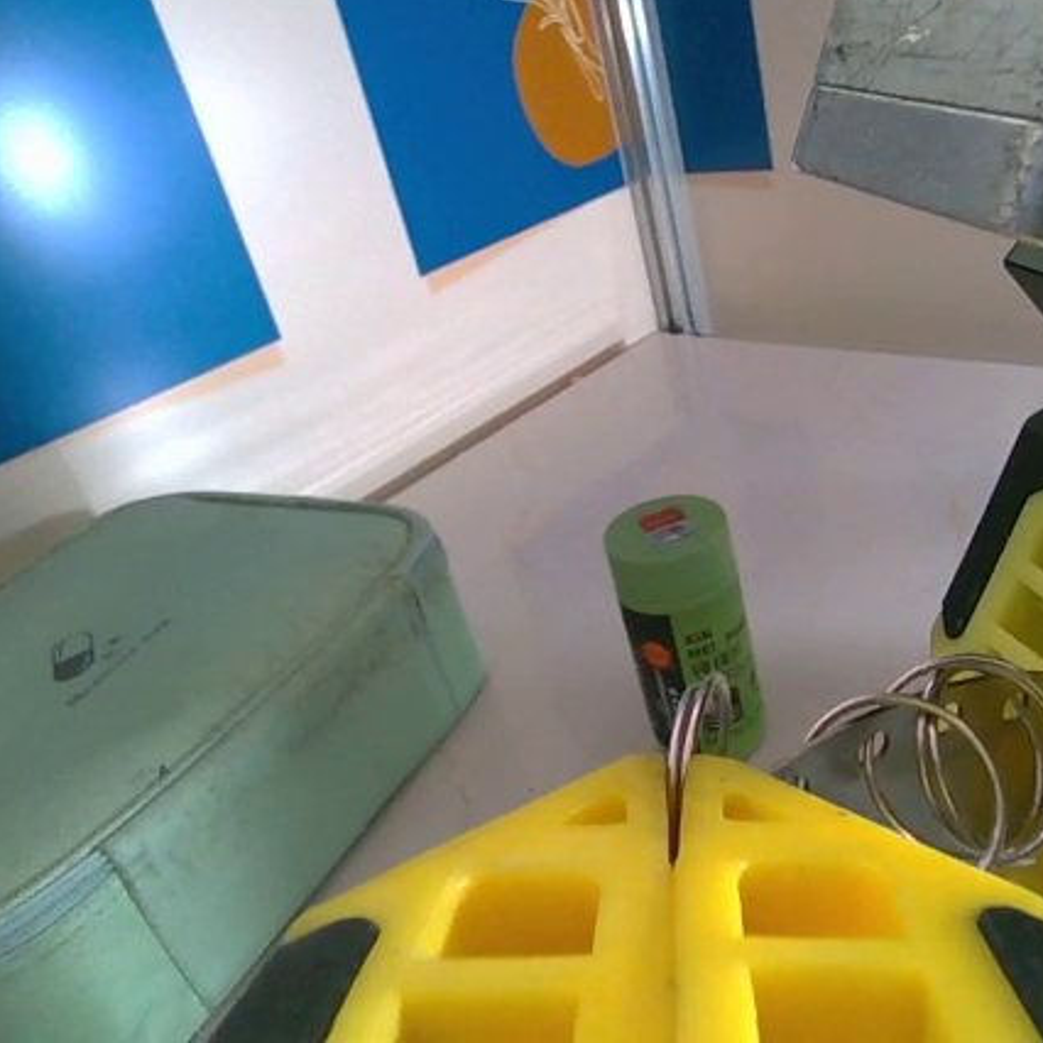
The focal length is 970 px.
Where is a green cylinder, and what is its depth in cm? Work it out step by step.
Location: (669, 547)
Edge pixels: (630, 643), (745, 618)
Size in pixels = √((745 − 630)² + (643 − 618)²) = 118 px
Actual size ≈ 4.6 cm
Distance from the camera = focal length × actual size / size in pixels = 970 × 4.6 / 118 = 37.8 cm
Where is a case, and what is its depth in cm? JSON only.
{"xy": [135, 750], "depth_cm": 34.2}
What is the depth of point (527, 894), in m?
0.072
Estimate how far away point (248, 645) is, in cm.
39.1
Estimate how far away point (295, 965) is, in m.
0.060
